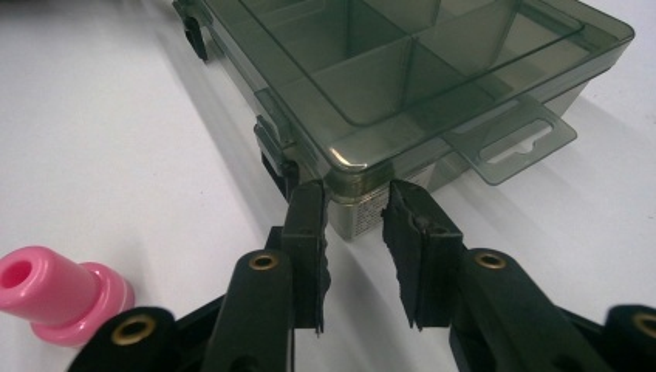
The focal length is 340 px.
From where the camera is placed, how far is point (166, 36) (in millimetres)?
218

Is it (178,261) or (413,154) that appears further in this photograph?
(178,261)

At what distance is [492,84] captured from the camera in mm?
114

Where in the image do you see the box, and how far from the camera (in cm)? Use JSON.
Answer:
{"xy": [403, 70], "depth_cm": 12.2}

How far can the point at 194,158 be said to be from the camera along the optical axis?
6.21 inches

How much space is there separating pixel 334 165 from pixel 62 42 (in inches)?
9.03

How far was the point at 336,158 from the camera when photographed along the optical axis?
0.096 meters

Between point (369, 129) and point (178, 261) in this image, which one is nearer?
point (369, 129)

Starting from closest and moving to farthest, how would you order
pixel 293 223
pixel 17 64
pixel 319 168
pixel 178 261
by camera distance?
1. pixel 293 223
2. pixel 319 168
3. pixel 178 261
4. pixel 17 64

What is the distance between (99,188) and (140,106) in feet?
0.175

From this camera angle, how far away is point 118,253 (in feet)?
0.431

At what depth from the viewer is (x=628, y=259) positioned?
0.124 metres

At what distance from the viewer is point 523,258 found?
126 mm

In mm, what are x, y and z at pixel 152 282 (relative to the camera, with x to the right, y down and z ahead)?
(-65, 36, 124)

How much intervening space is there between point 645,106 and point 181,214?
0.229 metres

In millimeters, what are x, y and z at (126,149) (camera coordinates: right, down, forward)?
(-97, -18, 162)

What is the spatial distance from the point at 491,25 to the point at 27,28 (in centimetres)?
28.8

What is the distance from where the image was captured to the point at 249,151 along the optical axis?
0.159 m
